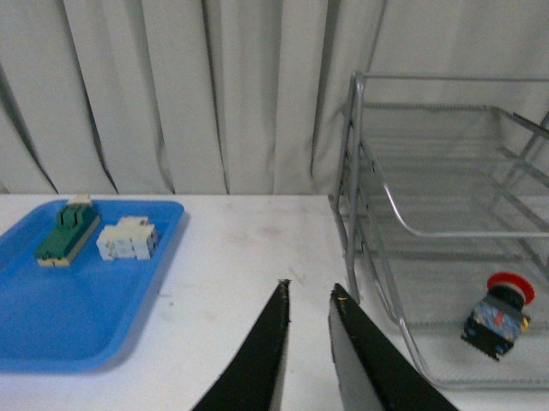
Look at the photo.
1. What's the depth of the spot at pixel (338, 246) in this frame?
Around 55.8 centimetres
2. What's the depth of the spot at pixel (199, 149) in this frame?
Around 61.9 centimetres
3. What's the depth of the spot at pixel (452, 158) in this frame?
Around 60.7 centimetres
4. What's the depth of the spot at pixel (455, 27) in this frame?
Around 50.0 centimetres
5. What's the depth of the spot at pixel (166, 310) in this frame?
Around 44.5 centimetres
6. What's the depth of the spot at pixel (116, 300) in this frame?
Around 45.5 centimetres
